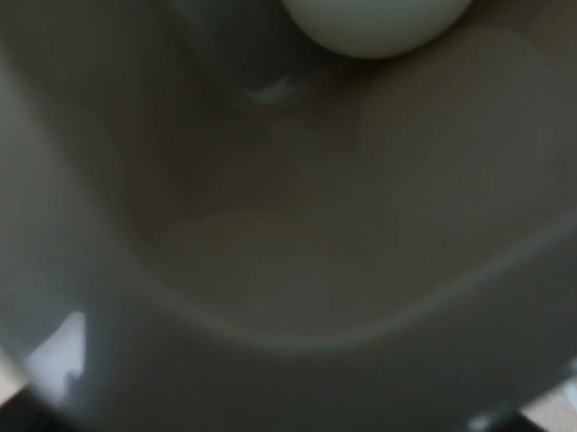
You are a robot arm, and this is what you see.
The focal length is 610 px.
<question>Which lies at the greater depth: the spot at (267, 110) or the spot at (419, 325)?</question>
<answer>spot at (267, 110)</answer>
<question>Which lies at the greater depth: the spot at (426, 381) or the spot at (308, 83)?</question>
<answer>spot at (308, 83)</answer>
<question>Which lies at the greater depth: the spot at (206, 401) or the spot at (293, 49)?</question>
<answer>spot at (293, 49)</answer>
